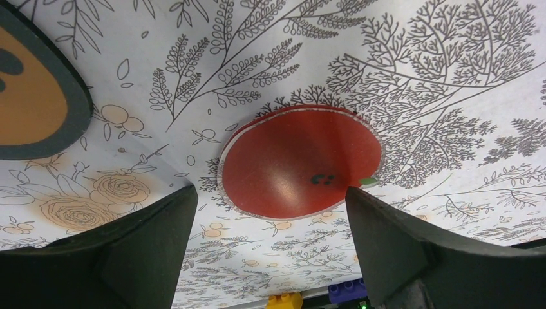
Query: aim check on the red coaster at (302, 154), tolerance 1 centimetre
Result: No
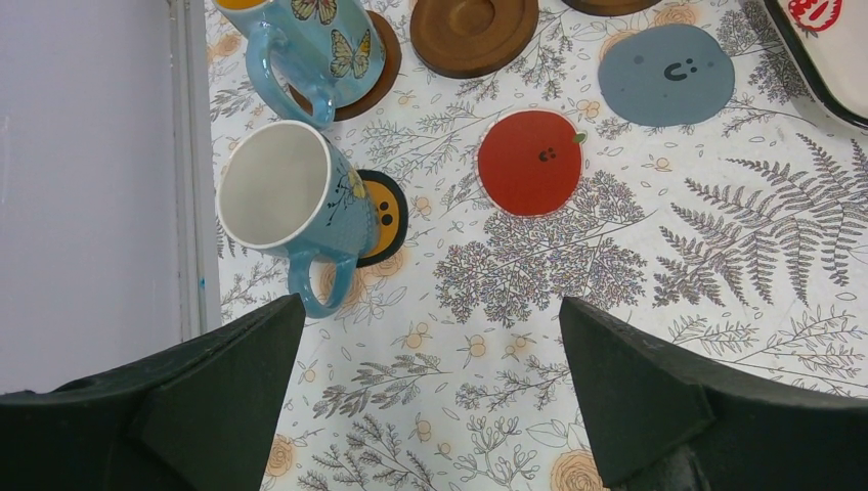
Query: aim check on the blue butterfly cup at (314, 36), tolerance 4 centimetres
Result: No
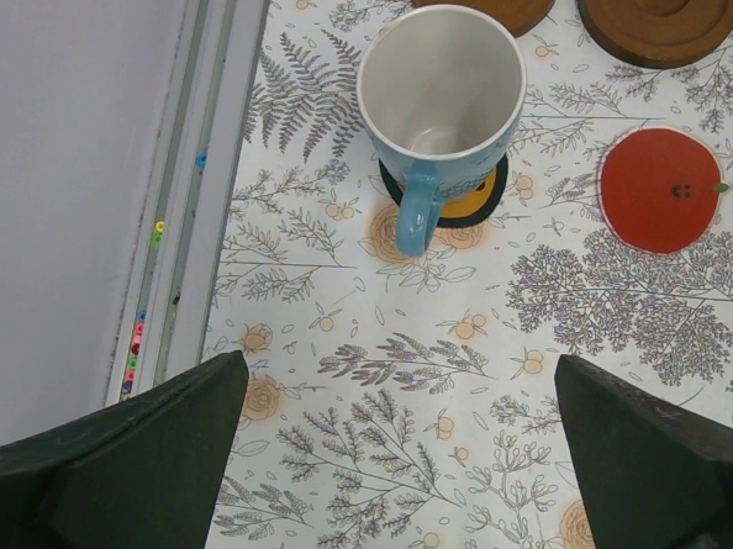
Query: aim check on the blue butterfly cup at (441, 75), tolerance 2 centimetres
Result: No
